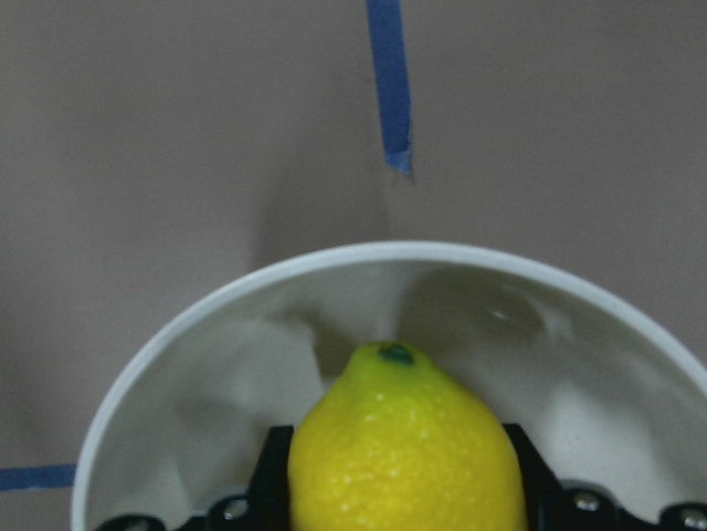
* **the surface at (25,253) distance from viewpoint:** 7 inches
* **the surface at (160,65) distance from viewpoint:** 6 inches
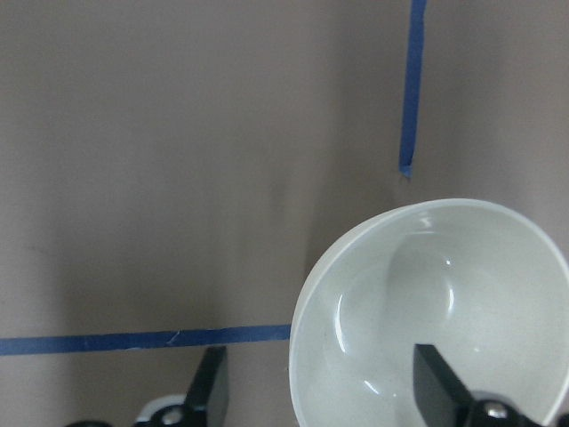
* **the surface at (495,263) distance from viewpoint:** 10 inches
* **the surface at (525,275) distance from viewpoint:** 9 inches
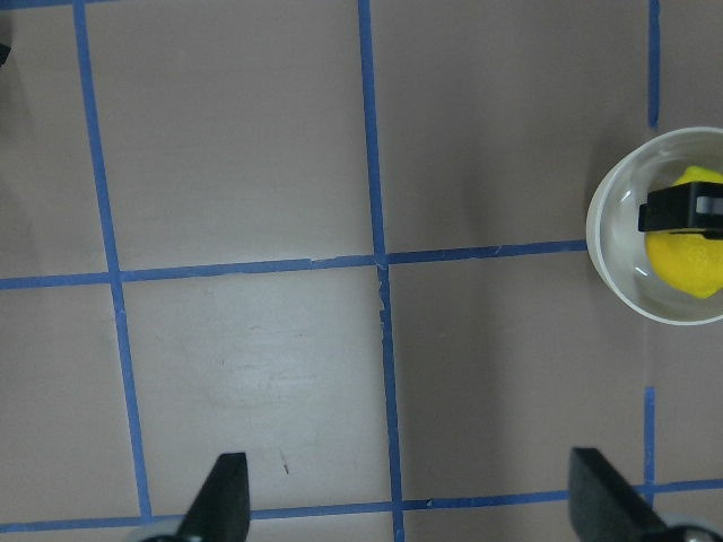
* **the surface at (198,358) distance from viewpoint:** 19 inches
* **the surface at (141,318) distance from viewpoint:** 19 inches
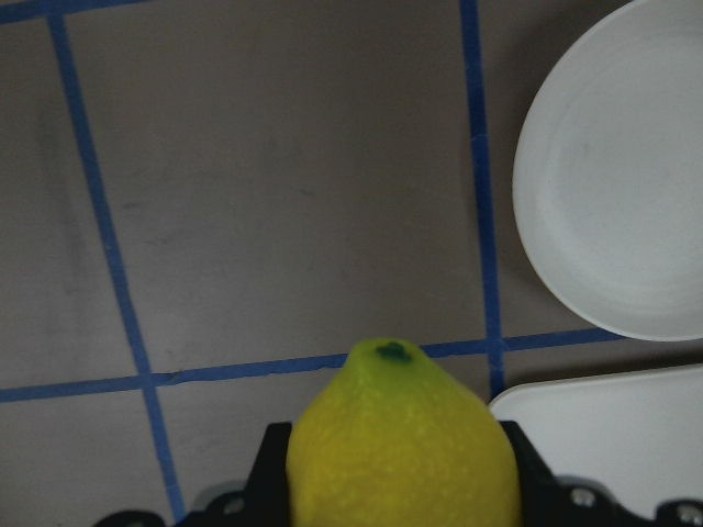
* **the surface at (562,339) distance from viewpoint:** 13 inches
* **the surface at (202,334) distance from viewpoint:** 13 inches
